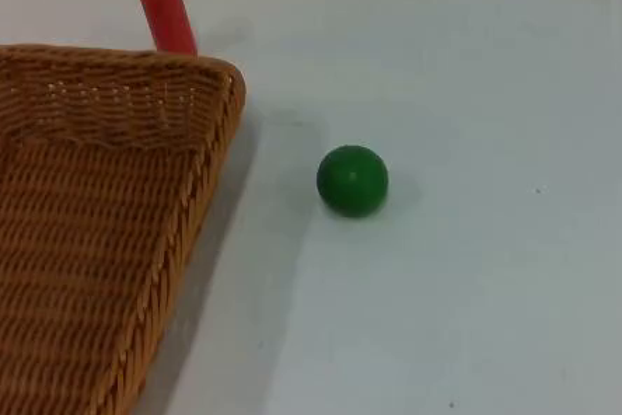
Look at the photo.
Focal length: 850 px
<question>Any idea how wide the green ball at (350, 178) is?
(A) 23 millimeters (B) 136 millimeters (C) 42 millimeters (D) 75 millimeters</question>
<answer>C</answer>
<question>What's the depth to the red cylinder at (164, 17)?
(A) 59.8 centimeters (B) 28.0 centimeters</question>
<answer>A</answer>
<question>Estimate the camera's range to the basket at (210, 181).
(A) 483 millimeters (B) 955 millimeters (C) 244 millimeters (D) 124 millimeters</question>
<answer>A</answer>
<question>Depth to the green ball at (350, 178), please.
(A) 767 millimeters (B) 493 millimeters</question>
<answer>B</answer>
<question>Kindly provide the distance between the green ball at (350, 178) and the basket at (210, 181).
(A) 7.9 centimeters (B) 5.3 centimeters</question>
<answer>A</answer>
